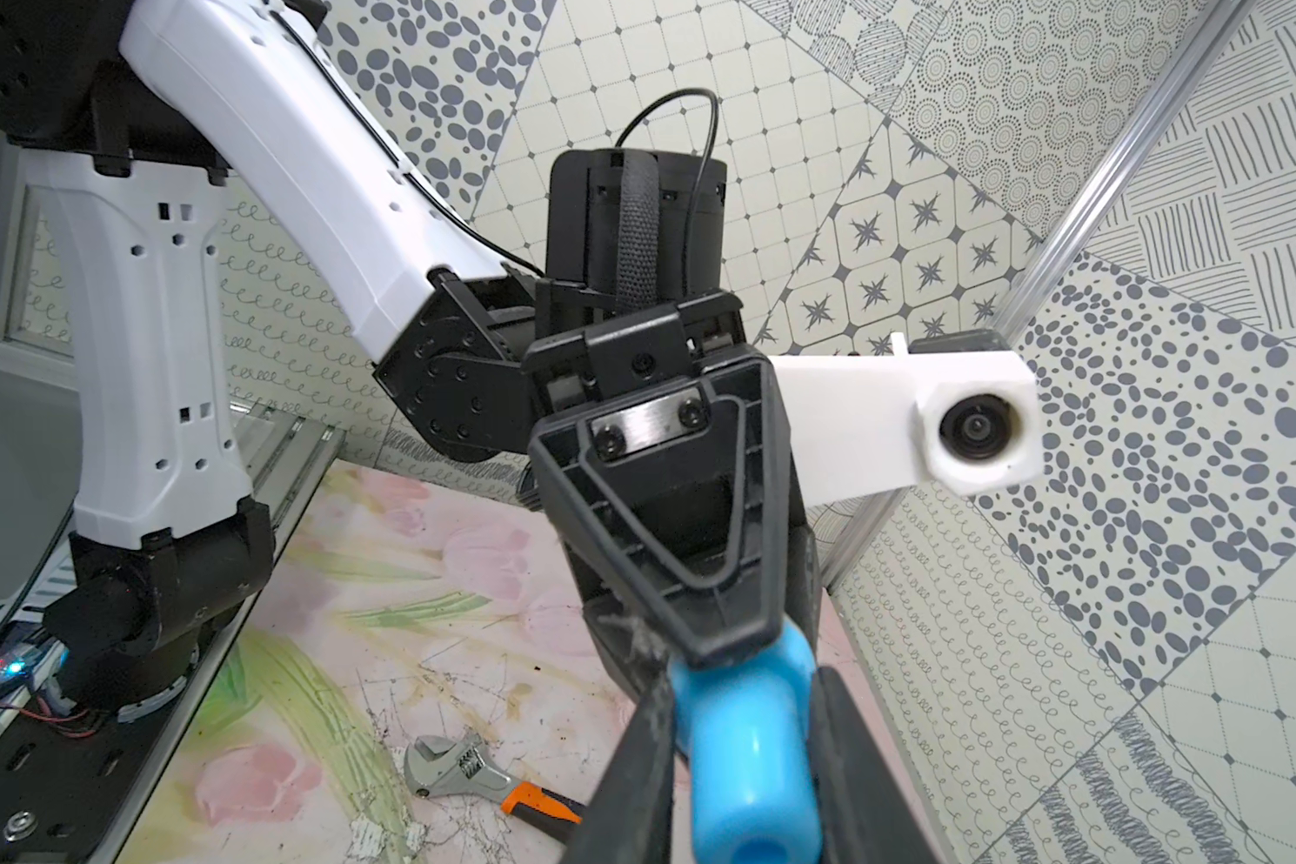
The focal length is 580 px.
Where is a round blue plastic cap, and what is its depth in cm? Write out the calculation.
Pixel: (757, 840)
Endpoints: (690, 770), (806, 755)
Apparent span = √((806 - 690)² + (770 - 755)²) = 117 px
True span ≈ 1.6 cm
Depth = focal length × true span / apparent span = 580 × 1.6 / 117 = 7.9 cm
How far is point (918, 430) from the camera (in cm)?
17.2
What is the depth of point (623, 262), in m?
0.221
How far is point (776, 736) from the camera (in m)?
0.080
